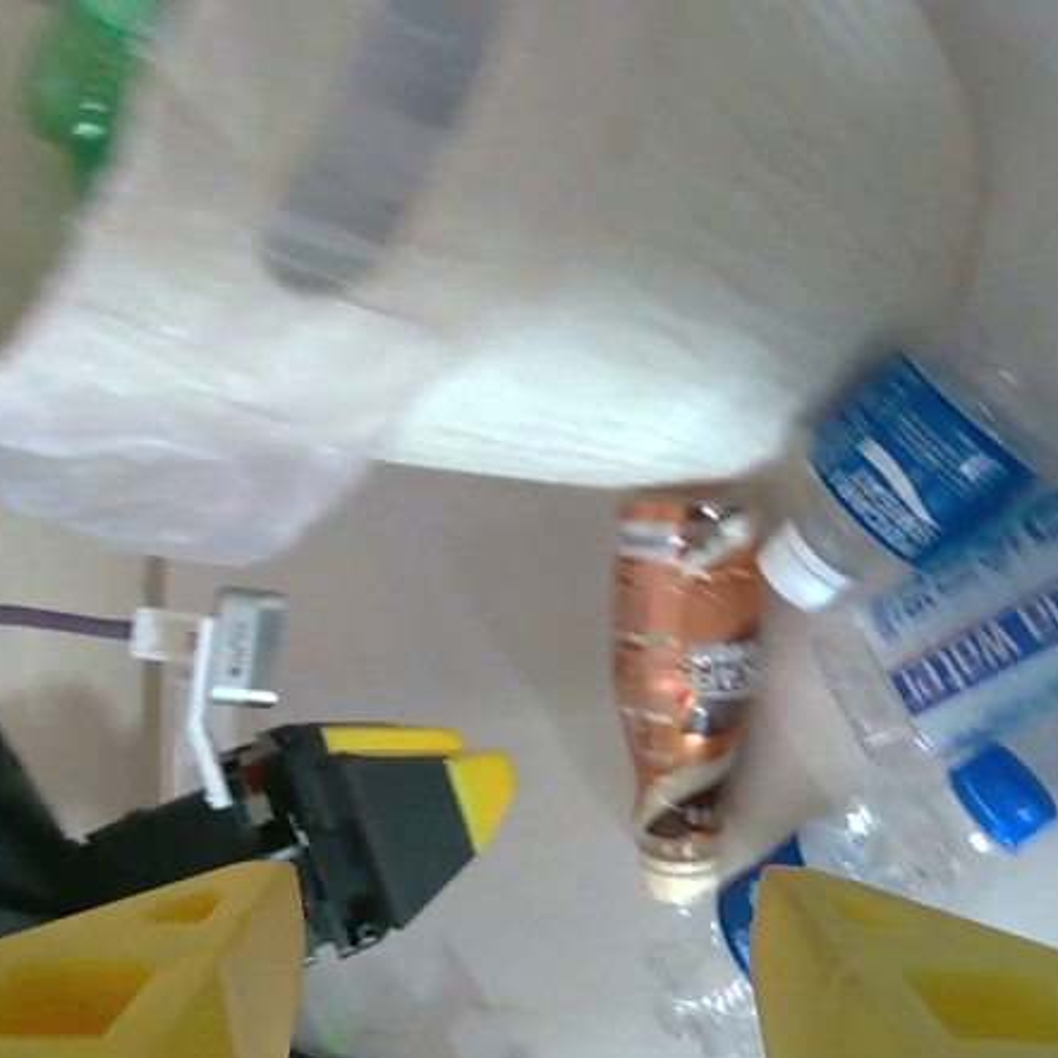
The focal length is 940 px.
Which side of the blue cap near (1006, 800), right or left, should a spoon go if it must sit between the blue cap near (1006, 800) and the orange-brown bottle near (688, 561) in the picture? Left
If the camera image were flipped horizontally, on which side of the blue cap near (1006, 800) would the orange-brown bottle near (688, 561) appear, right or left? Right
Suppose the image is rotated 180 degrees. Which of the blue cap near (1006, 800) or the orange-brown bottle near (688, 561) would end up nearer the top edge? The blue cap
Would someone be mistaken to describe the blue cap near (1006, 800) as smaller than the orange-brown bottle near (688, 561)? No
